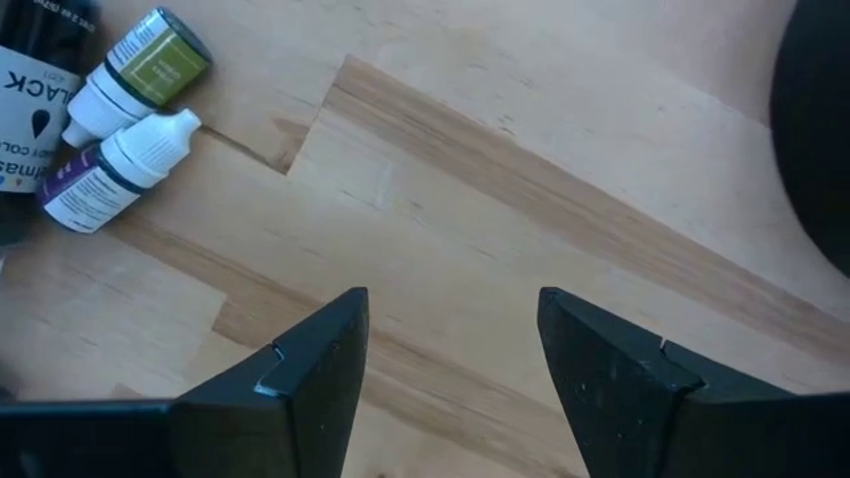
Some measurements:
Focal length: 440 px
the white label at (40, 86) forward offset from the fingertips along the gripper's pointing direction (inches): 1
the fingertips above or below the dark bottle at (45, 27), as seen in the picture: below
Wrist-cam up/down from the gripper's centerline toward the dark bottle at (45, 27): up
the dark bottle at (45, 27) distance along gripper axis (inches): 1
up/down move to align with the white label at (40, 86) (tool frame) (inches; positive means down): -2
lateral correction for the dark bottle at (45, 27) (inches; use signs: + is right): -4
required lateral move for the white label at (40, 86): left
